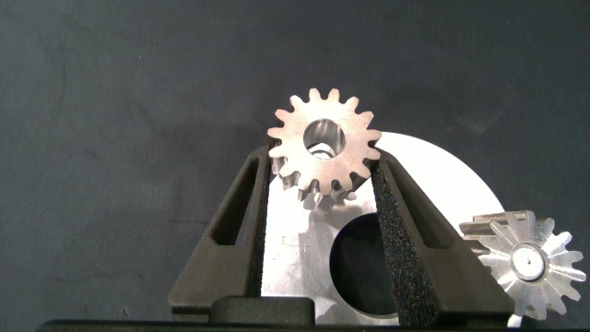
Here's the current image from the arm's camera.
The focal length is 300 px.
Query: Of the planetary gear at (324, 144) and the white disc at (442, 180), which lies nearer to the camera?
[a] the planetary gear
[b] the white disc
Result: a
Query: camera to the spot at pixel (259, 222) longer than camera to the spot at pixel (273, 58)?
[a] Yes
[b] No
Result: b
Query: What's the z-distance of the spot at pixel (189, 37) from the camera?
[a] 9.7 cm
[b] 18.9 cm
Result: b
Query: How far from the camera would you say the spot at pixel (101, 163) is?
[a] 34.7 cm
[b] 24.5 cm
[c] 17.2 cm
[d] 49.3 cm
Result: c
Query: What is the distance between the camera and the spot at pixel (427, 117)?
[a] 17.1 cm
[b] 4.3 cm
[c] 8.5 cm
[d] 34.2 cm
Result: a
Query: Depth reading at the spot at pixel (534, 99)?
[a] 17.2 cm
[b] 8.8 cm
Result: a
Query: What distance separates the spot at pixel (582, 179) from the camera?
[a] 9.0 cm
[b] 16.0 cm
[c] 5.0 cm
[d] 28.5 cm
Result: b
